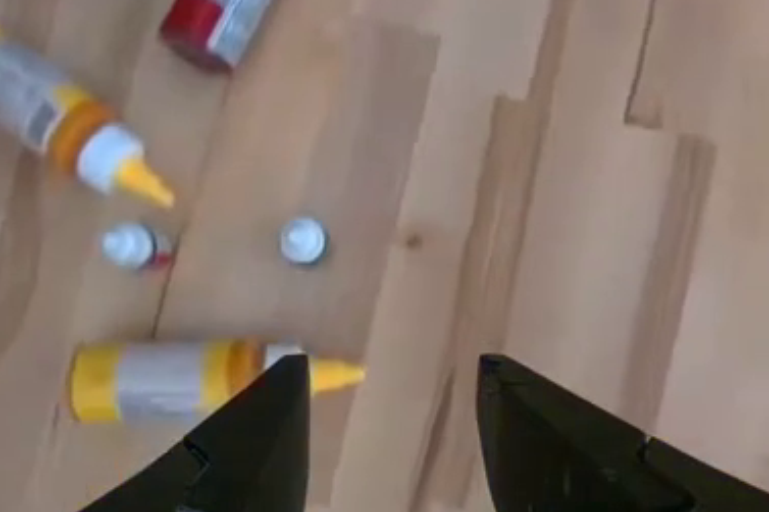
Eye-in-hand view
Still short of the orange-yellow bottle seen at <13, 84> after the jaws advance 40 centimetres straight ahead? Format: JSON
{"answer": false}
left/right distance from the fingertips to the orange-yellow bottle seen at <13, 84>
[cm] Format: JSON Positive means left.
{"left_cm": 14.7}
